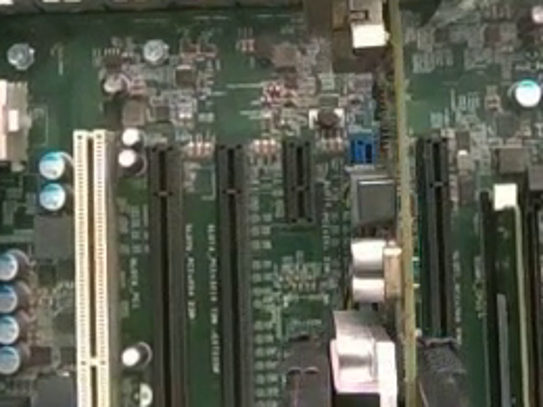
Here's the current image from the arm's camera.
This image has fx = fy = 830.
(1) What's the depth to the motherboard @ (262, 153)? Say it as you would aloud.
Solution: twenty-five centimetres
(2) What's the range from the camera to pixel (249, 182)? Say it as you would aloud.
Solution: twenty-five centimetres
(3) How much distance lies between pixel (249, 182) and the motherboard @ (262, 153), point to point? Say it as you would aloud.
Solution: one centimetre
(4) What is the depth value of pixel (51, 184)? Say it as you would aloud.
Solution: twenty-five centimetres
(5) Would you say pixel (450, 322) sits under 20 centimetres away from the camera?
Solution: no
